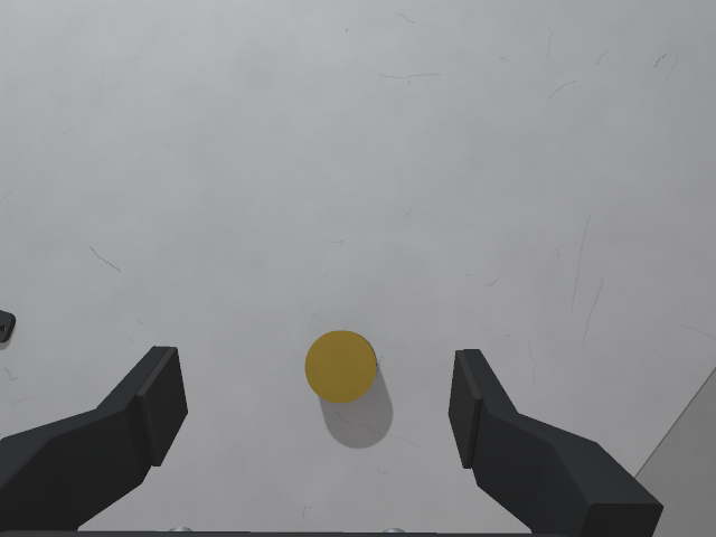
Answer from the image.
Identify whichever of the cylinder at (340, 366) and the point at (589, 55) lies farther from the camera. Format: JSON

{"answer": "point at (589, 55)"}

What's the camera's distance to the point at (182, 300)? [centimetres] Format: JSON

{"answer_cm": 25.5}

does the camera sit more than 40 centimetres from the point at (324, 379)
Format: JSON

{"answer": false}

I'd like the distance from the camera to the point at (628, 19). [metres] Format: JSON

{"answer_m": 0.266}

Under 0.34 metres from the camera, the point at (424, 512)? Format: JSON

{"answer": true}

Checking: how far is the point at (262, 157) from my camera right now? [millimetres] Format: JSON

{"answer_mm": 266}

